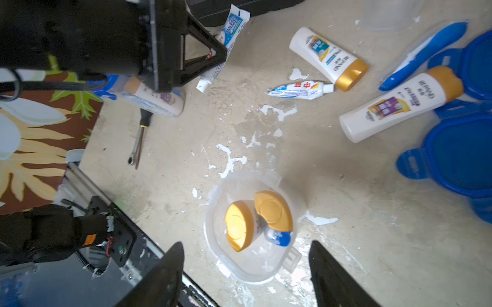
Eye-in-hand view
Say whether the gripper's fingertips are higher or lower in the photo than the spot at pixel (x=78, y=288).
In the photo, the gripper's fingertips appear higher than the spot at pixel (x=78, y=288).
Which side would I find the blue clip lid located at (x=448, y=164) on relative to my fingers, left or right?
From what I can see, right.
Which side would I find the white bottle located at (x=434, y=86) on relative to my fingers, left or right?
From what I can see, right.
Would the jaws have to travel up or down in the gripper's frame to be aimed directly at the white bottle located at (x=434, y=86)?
Move the gripper up.
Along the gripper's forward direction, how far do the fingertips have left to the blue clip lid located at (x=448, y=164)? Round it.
Roughly 11 cm.
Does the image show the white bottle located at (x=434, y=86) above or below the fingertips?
The white bottle located at (x=434, y=86) appears above the fingertips in the image.
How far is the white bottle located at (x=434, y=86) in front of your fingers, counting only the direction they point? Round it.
Estimated 14 cm.
